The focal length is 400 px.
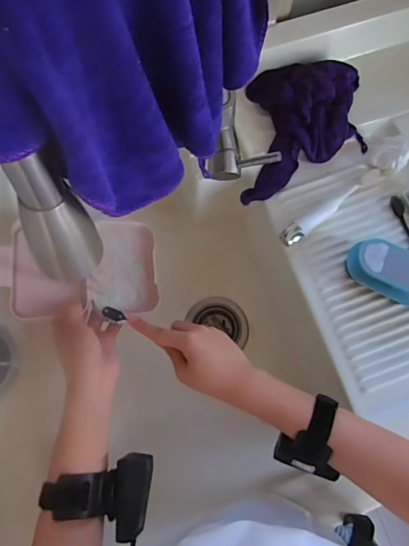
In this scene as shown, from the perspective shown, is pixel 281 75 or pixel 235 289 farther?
pixel 235 289

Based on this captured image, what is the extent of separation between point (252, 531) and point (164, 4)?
0.39 m

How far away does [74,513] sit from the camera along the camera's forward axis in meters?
0.39

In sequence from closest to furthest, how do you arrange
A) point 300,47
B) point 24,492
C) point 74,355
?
point 74,355 → point 24,492 → point 300,47

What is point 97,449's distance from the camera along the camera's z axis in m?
0.41

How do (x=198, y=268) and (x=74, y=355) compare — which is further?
(x=198, y=268)

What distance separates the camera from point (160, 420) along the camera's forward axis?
663 mm

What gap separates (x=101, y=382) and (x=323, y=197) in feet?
1.21

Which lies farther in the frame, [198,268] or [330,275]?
[198,268]

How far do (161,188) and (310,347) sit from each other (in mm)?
397

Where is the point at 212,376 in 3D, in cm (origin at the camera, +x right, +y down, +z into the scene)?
(0.9, 11.0, 43.9)

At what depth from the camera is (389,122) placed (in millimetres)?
563

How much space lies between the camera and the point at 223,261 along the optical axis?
2.370ft

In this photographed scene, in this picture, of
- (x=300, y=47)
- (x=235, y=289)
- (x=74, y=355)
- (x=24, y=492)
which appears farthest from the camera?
(x=235, y=289)

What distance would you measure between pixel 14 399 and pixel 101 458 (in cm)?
15.0

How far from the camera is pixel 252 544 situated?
0.33m

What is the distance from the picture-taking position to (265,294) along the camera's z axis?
680 mm

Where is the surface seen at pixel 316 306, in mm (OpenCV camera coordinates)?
(148, 44, 525)

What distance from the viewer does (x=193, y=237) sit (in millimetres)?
736

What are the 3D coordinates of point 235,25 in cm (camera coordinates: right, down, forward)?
(2.4, -18.5, 28.4)

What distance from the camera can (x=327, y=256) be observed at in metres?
0.54

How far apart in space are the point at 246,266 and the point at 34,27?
57.1 cm

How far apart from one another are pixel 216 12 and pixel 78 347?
338 millimetres
